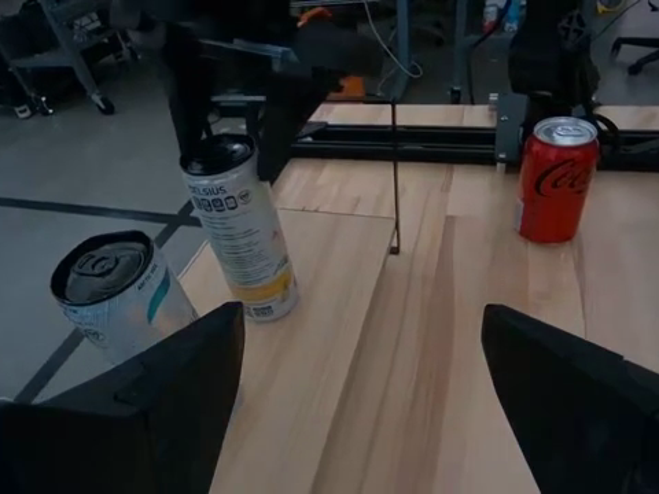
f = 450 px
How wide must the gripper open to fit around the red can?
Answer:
around 6.5 cm
